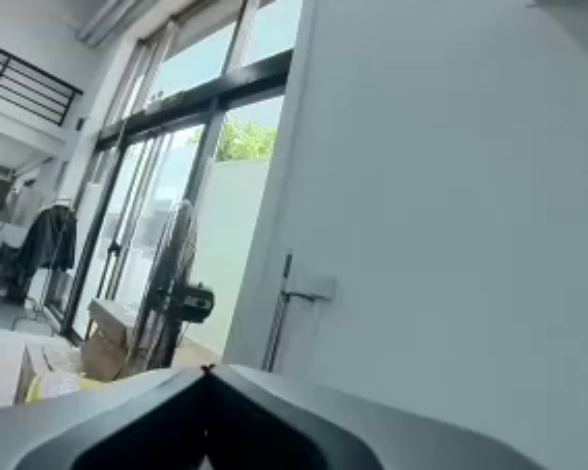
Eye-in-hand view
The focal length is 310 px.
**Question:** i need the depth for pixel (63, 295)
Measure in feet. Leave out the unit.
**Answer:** 10.2

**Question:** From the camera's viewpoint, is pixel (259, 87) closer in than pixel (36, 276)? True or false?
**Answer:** true

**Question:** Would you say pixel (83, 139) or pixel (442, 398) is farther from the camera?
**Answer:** pixel (83, 139)

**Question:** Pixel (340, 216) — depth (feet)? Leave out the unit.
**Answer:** 4.0

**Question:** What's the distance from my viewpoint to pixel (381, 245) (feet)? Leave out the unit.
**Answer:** 3.6

